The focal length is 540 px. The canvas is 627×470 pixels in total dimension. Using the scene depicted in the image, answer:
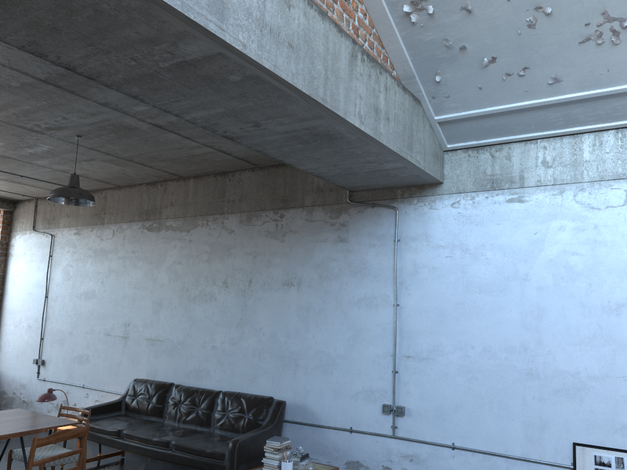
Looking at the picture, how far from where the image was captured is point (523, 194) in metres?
5.27

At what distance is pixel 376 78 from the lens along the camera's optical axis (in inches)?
174

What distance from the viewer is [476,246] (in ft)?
17.9

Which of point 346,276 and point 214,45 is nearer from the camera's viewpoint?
point 214,45

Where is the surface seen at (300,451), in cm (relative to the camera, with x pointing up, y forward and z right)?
(-223, 560, -13)

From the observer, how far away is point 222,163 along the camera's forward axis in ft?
23.1

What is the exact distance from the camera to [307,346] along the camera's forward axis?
6.34 metres

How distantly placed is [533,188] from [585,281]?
3.27 ft

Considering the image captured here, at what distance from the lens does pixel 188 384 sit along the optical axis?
7245 mm

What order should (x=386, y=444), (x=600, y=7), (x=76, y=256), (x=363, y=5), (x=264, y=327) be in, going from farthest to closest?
(x=76, y=256)
(x=264, y=327)
(x=386, y=444)
(x=363, y=5)
(x=600, y=7)

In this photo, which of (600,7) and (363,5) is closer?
(600,7)

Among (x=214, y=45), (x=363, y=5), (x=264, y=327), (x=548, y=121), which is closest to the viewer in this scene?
(x=214, y=45)

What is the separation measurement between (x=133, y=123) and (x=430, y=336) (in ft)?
12.4

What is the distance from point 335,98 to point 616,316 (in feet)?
10.2

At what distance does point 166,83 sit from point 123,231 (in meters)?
5.45

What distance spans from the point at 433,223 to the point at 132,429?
13.8 feet

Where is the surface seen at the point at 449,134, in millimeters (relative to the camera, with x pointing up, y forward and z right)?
(1026, 5566, 1390)

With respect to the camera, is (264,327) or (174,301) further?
(174,301)

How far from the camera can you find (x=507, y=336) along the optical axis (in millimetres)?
5169

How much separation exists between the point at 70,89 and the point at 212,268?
316 cm

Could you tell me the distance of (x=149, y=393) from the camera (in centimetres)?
708

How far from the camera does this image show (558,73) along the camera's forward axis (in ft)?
15.1

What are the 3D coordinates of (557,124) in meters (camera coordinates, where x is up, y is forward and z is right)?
(1.03, 5.08, 2.28)
